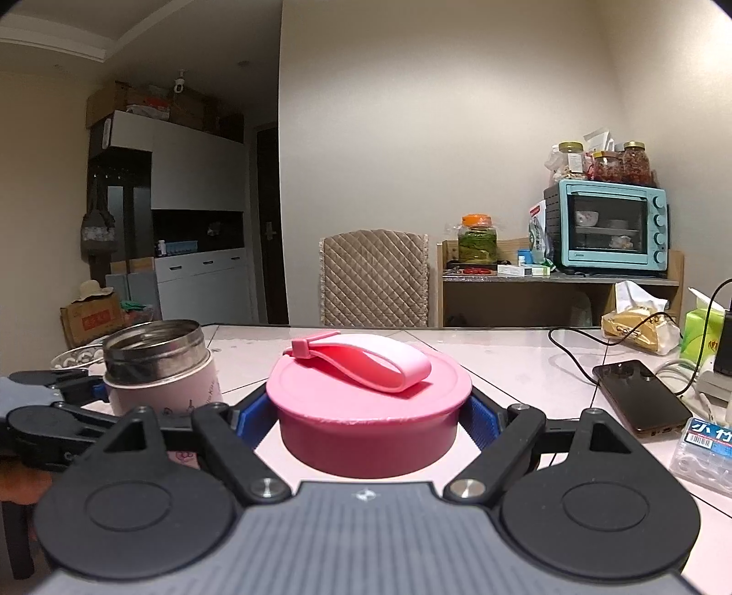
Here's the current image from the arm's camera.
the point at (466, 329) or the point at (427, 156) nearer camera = The point at (466, 329).
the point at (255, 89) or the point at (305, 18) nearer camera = The point at (305, 18).
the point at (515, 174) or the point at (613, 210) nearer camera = The point at (613, 210).
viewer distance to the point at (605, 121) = 1.0 meters.
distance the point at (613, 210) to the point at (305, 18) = 1.7 meters.
